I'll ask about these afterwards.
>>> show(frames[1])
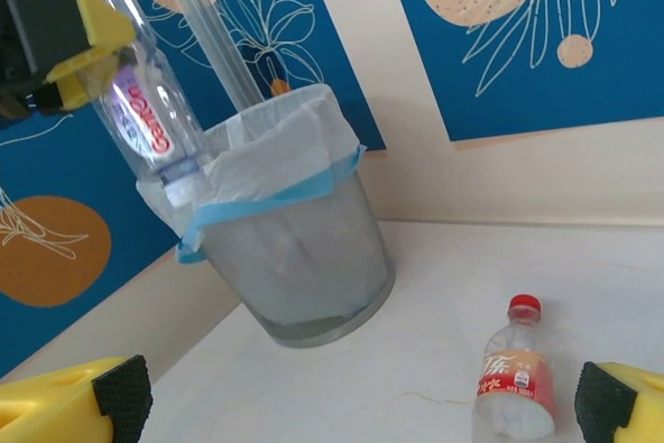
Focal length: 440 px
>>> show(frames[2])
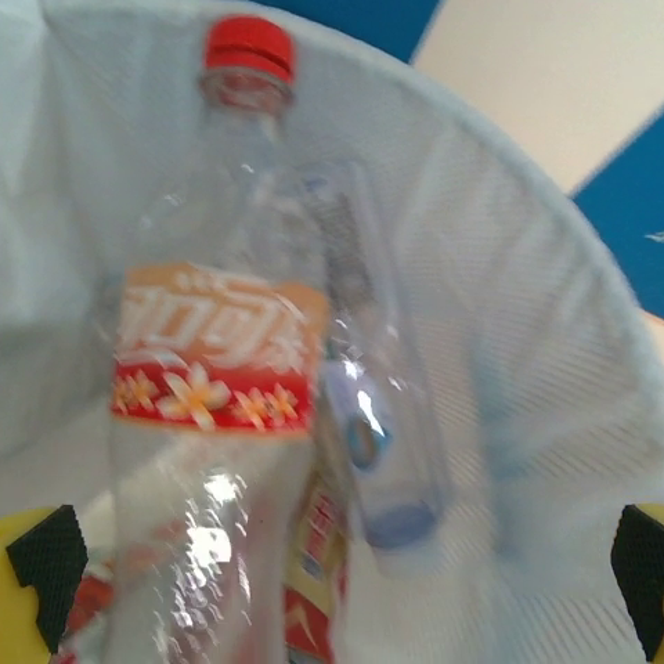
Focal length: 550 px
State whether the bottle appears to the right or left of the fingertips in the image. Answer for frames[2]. left
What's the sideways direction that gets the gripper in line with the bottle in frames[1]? right
